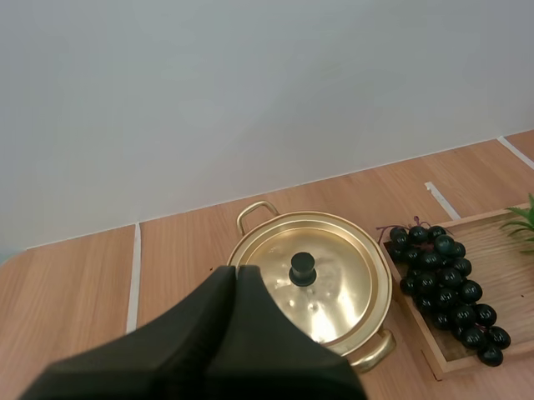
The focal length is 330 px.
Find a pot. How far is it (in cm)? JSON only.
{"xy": [325, 271], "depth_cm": 33.1}
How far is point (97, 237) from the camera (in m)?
0.501
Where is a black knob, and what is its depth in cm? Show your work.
Position in the image: (303, 274)
Edges: (302, 252), (302, 286)
Size in the image = 286 − 252 = 34 px
Real size ≈ 3.3 cm
Distance from the camera = focal length × real size / size in the image = 330 × 3.3 / 34 = 32.0 cm
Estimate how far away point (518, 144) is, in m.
0.531
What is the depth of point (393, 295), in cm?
38.1
